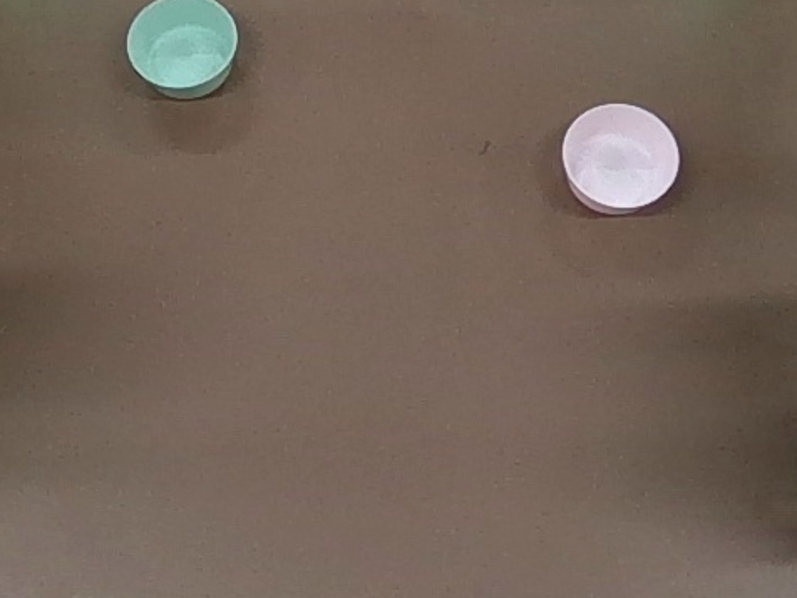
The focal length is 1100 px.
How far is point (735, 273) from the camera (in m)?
1.136
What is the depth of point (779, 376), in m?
1.101
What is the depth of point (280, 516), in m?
1.063
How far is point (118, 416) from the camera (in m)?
1.104
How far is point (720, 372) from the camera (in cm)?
110.5
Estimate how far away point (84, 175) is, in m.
1.199
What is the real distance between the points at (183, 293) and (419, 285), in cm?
24.6
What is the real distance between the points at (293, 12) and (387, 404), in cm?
46.9
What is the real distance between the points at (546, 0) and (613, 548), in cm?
62.0
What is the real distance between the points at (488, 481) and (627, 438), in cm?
14.4
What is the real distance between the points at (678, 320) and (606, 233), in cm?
11.7
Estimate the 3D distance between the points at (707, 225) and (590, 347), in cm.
19.3
